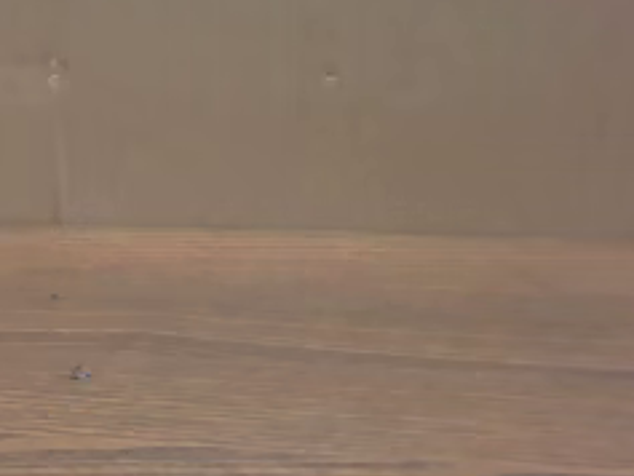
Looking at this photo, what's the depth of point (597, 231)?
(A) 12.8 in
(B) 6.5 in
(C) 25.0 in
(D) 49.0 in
C

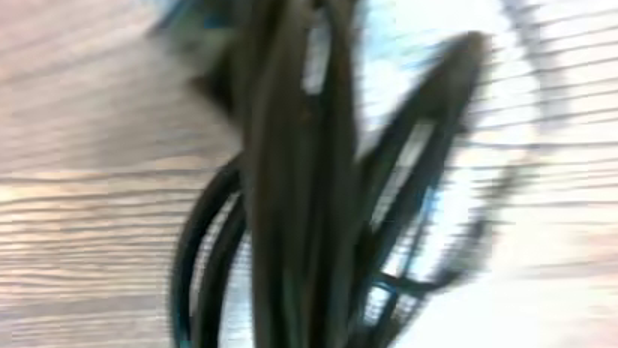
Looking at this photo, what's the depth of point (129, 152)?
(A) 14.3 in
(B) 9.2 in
B

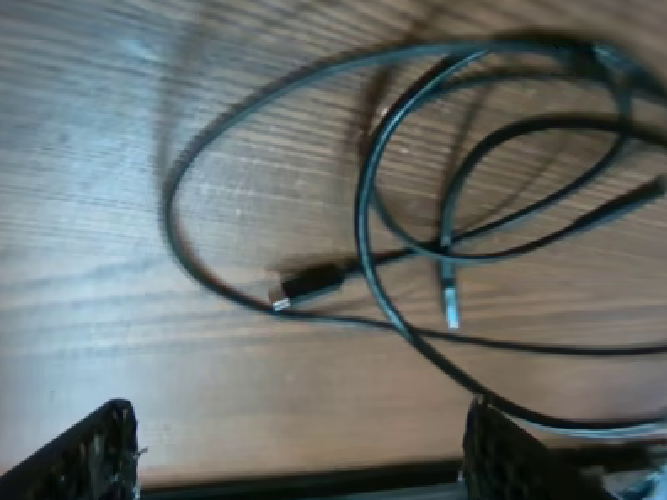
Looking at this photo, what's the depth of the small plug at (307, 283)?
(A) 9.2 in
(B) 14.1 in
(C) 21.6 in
A

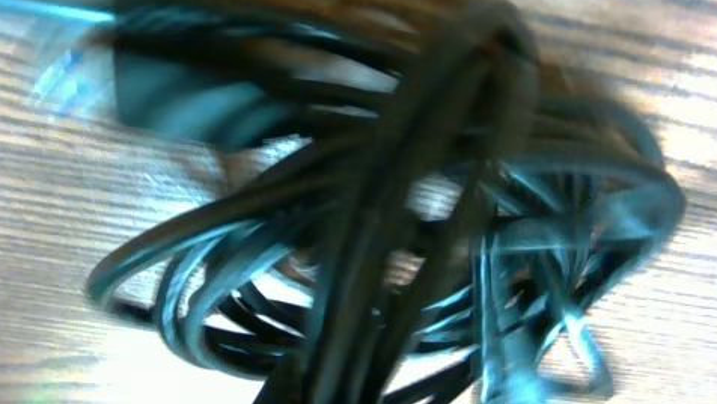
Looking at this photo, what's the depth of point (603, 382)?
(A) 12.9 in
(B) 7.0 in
B

